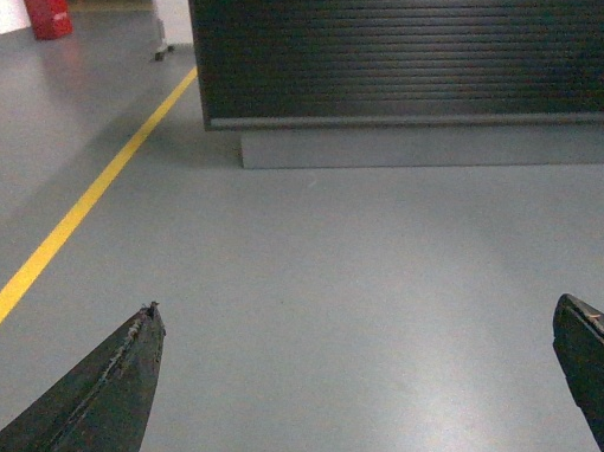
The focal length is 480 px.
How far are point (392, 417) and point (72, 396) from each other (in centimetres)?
73.8

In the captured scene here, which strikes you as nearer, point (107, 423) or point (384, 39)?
point (107, 423)

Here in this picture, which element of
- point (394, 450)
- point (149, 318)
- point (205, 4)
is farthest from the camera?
point (205, 4)

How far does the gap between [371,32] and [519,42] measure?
0.41 m

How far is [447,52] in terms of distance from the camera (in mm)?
1302

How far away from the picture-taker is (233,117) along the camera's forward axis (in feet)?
4.71

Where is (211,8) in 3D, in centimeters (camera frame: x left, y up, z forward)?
(24.3, 58.5, 127.7)

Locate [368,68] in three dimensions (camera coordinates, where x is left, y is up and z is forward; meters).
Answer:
(-0.188, 0.446, 1.333)

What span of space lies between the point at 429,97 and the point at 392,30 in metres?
0.22

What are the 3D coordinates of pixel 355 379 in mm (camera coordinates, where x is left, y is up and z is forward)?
(-90, -256, 797)

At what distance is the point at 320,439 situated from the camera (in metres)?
0.71

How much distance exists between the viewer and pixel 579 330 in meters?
0.09

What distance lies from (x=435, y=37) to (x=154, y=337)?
1359mm

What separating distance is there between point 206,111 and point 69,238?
0.53 metres

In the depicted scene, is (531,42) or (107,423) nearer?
(107,423)

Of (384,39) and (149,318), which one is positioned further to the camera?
(384,39)

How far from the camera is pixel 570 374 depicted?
3.65 inches

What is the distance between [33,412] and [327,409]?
28.82 inches

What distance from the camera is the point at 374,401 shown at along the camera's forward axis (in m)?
0.76

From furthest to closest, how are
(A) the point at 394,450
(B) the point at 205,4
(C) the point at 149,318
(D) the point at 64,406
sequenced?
(B) the point at 205,4 > (A) the point at 394,450 > (C) the point at 149,318 > (D) the point at 64,406

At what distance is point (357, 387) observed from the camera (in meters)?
0.78

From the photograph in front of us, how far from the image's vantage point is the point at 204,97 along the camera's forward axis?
1416 mm

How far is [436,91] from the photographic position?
1358mm
